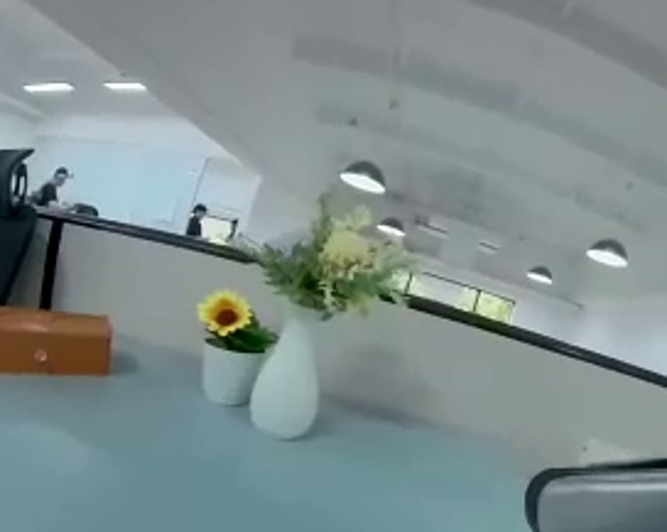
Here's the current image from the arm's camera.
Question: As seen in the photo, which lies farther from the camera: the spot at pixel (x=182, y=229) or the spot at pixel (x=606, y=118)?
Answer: the spot at pixel (x=182, y=229)

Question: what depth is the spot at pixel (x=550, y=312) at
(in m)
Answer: 4.83 m

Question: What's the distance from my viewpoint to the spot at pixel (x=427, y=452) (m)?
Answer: 0.58 m

